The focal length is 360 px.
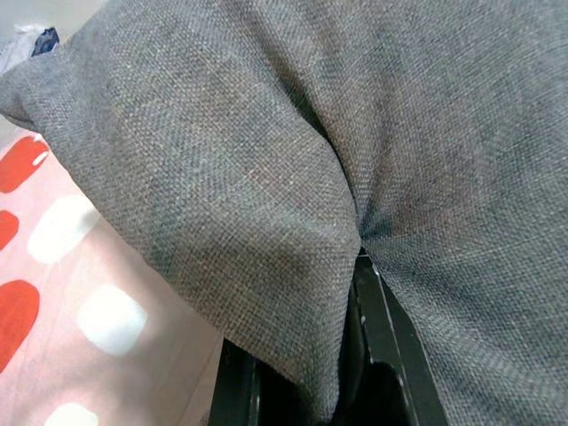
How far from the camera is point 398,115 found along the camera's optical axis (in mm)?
82

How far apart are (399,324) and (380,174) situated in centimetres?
3.5

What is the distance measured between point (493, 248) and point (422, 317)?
0.85 inches

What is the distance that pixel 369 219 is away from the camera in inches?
3.49

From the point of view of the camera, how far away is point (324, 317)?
6.1 centimetres

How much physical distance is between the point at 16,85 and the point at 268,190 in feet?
0.242

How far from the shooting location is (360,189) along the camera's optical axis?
0.083 m

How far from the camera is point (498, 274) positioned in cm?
7.8

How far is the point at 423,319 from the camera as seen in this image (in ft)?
0.267

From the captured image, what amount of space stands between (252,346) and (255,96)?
0.050 metres

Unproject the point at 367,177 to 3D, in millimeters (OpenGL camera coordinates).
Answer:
(19, 8, -84)

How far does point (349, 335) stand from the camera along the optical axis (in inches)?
2.65

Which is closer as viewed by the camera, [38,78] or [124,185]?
[124,185]

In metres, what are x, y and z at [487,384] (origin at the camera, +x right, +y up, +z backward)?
(0.041, -0.036, -0.074)

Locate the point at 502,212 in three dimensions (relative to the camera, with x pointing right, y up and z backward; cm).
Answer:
(4.7, 0.0, -7.8)

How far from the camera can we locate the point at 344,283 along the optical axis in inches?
2.60

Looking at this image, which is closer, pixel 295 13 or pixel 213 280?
pixel 213 280

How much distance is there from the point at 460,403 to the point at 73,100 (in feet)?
0.357

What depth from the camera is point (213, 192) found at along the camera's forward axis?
0.065 metres

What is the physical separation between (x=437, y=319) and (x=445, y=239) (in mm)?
18
